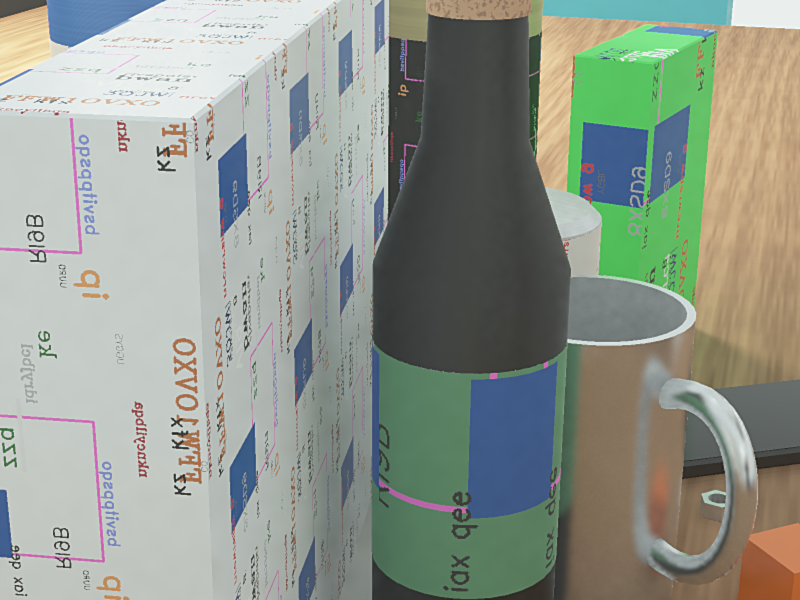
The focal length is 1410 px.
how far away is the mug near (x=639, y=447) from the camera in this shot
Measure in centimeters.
46.8
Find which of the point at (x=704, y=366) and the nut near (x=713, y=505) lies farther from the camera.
point at (x=704, y=366)
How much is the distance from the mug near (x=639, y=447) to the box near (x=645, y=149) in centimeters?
21.2
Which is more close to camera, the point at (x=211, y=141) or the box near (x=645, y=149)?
point at (x=211, y=141)
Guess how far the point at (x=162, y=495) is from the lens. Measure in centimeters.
31.5
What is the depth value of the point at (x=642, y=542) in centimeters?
48.2
